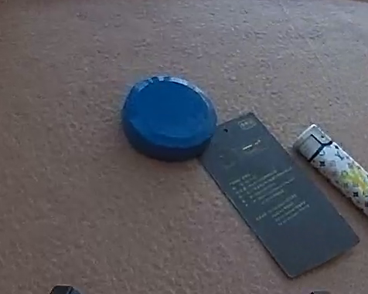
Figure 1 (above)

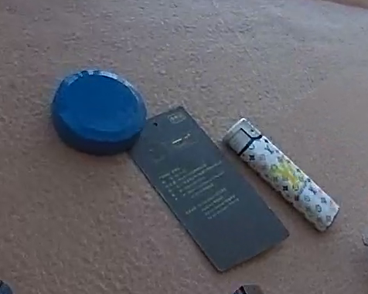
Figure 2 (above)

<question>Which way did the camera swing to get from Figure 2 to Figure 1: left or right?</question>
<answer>left</answer>
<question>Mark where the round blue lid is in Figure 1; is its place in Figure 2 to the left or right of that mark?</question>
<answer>left</answer>
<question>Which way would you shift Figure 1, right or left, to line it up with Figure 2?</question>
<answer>left</answer>
